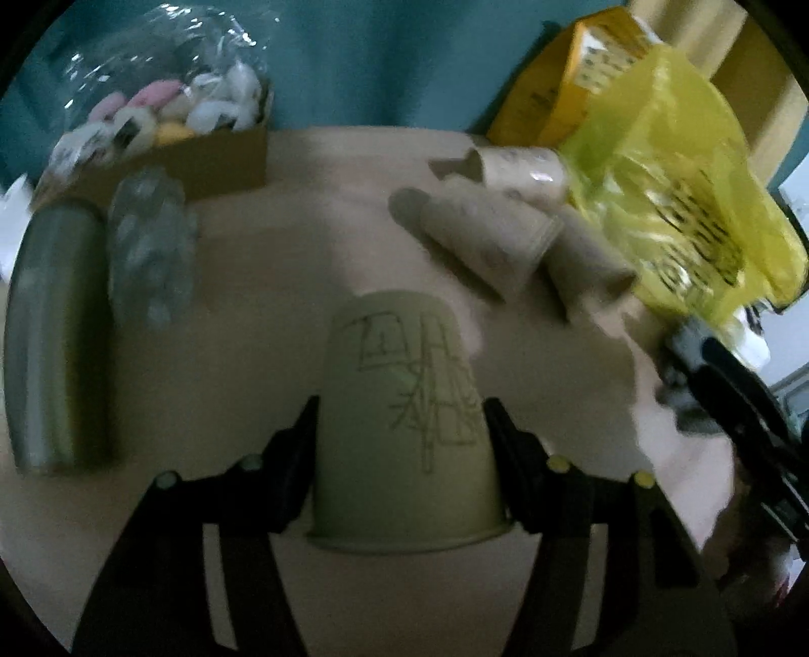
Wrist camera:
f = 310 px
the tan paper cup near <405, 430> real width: 5.0 cm.
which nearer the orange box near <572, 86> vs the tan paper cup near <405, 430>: The tan paper cup.
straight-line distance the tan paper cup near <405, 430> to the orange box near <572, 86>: 34.6 cm.
